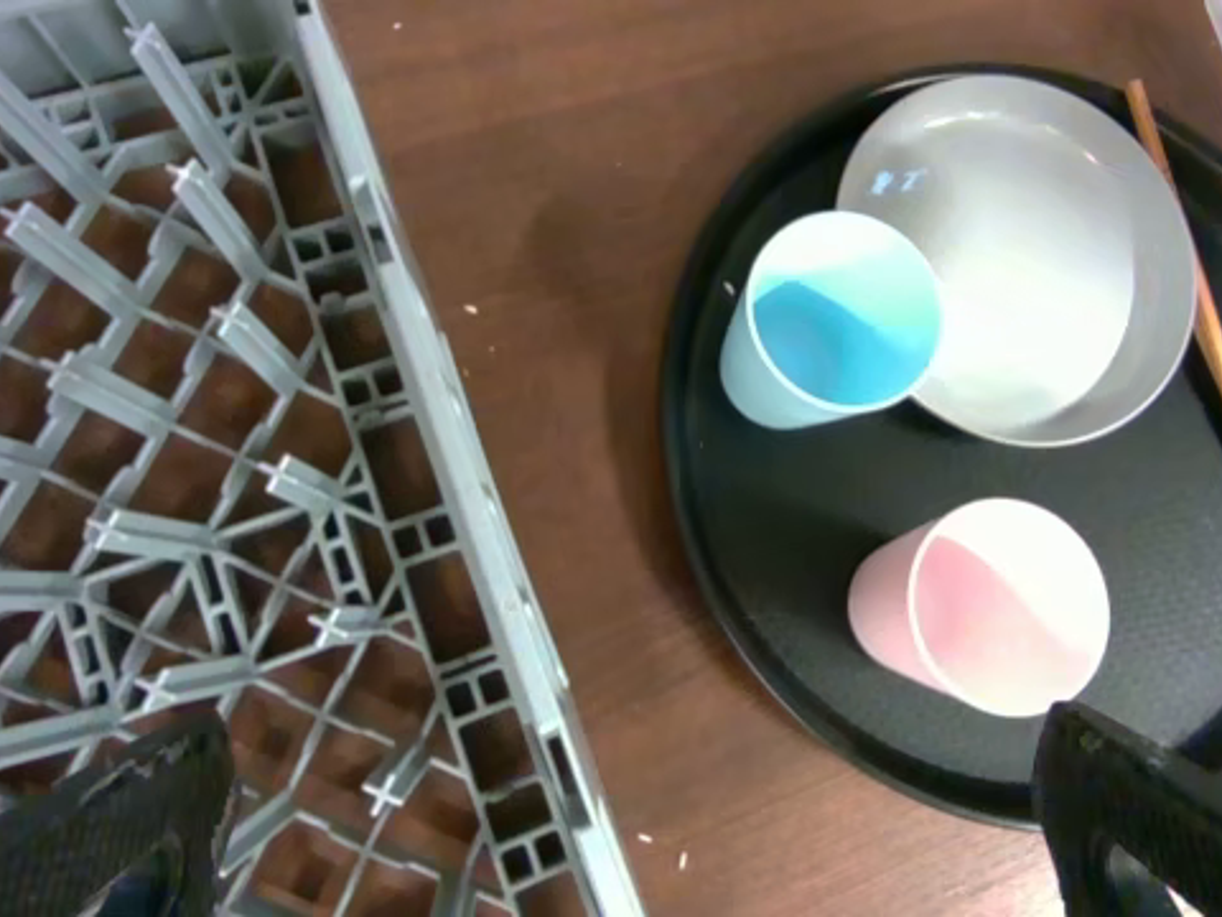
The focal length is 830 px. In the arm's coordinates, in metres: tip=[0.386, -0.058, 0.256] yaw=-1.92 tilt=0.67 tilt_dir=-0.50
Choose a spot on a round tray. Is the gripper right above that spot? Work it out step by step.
Round tray: at (716, 589)
Where the gripper would land: (564, 666)
Gap right in the image ≈ 0.063 m
Gap up in the image ≈ 0.031 m
Image right, in the arm's axes = (cos(yaw), sin(yaw)) = (cos(-1.92), sin(-1.92)) = (-0.342, -0.940)
Image up, in the arm's axes = (-sin(yaw), cos(yaw)) = (0.940, -0.342)
Move = gap right × image right + gap up × image up = 0.063 × (-0.342, -0.940) + 0.031 × (0.940, -0.342) = (0.008, -0.070) m
Target = tip + move = (0.386, -0.058) + (0.008, -0.070) = (0.394, -0.128) m
Distance to move = √(0.008² + (-0.070)²) = 0.070 m
Lined up (within 0.02 m)? 0.070 ≥ 0.02, so no
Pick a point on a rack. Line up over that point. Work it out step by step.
Rack: at (105, 383)
Where the gripper would land: (564, 666)
Gap right in the image ≈ -0.162 m
Gap up in the image ≈ 0.095 m
Image right, in the arm's axes = (cos(yaw), sin(yaw)) = (cos(-1.92), sin(-1.92)) = (-0.342, -0.940)
Image up, in the arm's axes = (-sin(yaw), cos(yaw)) = (0.940, -0.342)
Move = gap right × image right + gap up × image up = -0.162 × (-0.342, -0.940) + 0.095 × (0.940, -0.342) = (0.145, 0.120) m
Target = tip + move = (0.386, -0.058) + (0.145, 0.120) = (0.531, 0.062) m
Distance to move = √(0.145² + 0.120²) = 0.188 m
Already lined up (within 0.02 m)? 0.188 ≥ 0.02, so no
